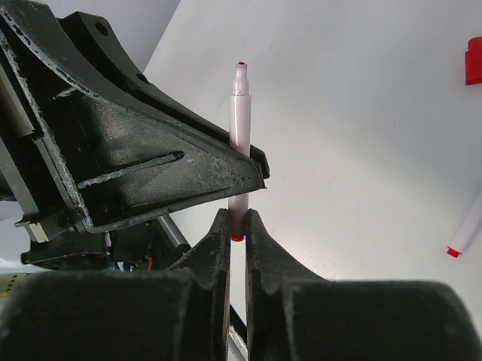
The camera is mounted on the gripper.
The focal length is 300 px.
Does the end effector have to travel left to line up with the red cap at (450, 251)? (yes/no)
No
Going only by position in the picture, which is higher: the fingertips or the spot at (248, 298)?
The fingertips
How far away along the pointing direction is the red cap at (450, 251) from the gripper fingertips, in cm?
~1.2 centimeters
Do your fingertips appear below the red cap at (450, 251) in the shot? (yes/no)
No
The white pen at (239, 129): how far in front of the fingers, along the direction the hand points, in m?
~0.015 meters
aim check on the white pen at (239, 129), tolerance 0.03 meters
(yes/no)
No
